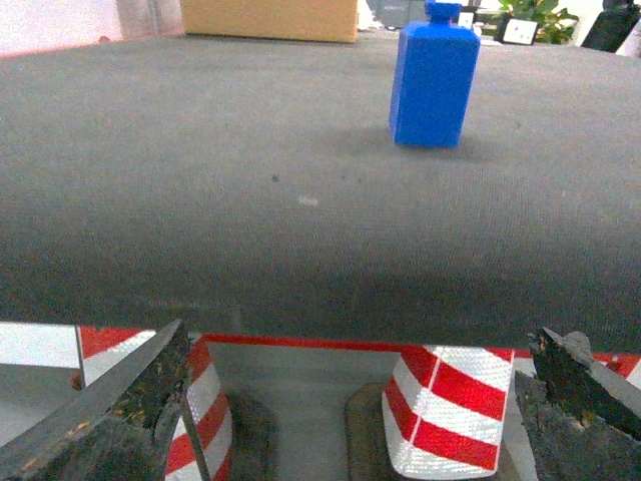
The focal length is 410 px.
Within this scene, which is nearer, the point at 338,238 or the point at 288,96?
the point at 338,238

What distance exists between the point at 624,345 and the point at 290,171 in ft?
0.675

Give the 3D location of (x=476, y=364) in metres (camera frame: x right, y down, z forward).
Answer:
(0.234, 0.183, 0.652)

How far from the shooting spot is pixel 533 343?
0.100 metres

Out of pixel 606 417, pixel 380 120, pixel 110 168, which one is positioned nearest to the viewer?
pixel 606 417

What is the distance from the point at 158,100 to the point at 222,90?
2.95 inches

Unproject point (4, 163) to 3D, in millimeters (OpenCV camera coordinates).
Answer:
(-190, -51, 236)

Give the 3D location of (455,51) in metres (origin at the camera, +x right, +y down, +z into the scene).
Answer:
(0.078, -0.125, 0.252)

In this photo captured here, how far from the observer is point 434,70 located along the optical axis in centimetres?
26.0

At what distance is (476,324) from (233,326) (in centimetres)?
12.7

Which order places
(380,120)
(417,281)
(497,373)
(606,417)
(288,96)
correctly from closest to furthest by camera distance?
(606,417) < (417,281) < (380,120) < (288,96) < (497,373)

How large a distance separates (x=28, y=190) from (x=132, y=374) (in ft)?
0.635

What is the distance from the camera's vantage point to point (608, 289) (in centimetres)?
19.9

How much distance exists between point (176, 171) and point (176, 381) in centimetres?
17.3

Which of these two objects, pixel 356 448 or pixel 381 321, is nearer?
pixel 381 321

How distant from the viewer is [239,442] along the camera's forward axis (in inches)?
32.56

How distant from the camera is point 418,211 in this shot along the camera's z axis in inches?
8.33

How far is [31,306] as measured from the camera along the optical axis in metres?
0.212

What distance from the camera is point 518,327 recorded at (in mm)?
211

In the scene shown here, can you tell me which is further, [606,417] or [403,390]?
[403,390]

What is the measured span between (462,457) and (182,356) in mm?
794

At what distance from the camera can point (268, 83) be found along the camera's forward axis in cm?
48.1

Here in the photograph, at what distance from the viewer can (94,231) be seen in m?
0.203
